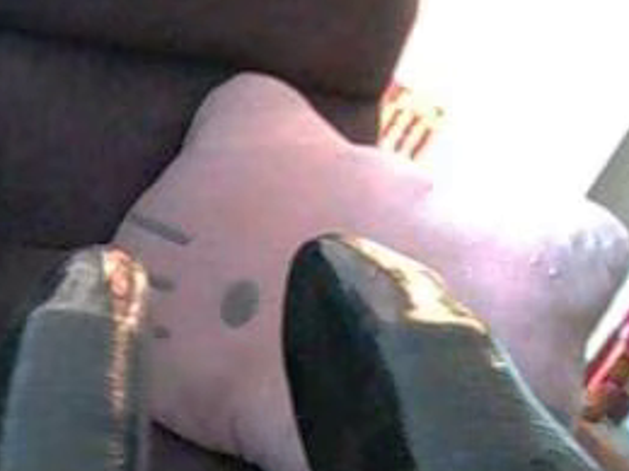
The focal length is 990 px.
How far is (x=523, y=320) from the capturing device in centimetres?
85.8

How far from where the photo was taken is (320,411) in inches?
3.48

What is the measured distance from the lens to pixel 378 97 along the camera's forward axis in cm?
115.5

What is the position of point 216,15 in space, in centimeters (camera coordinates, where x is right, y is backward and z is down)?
(-9.3, -91.9, -20.8)

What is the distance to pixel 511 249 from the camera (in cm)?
86.9

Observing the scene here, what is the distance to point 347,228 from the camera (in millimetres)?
865

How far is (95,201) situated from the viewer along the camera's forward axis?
0.861m

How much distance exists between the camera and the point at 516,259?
2.844 ft

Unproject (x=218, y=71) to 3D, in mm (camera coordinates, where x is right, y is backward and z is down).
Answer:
(-95, -966, -163)

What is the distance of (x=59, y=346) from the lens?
7.1 centimetres

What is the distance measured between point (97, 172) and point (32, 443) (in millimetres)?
820

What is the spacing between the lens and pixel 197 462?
0.836 metres

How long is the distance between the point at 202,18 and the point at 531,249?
36.0 cm

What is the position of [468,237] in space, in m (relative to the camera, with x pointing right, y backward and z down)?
(0.129, -0.871, 0.002)
